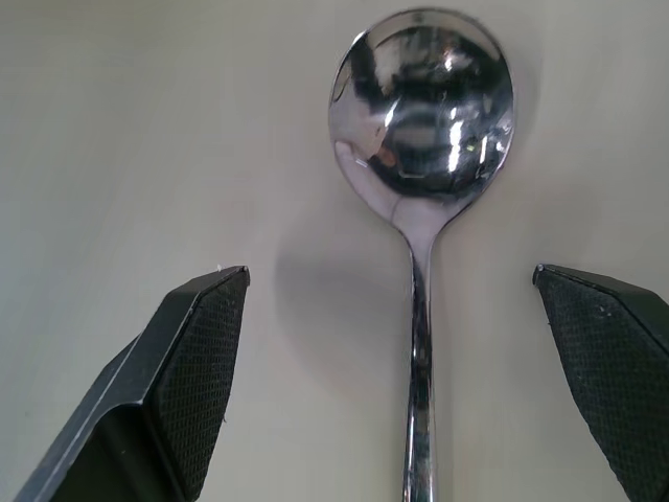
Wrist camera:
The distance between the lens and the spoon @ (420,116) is 10.2 centimetres.
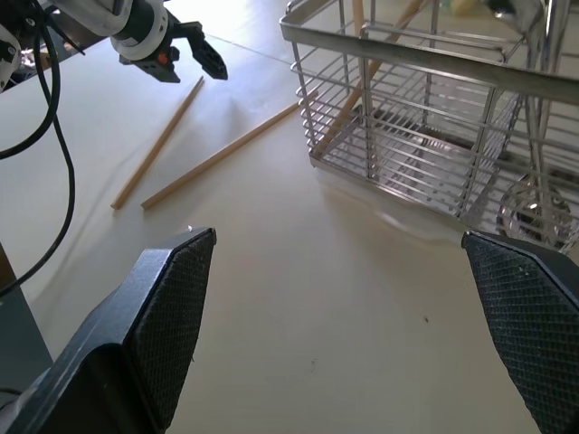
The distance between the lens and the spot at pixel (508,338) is 7.9 centimetres.
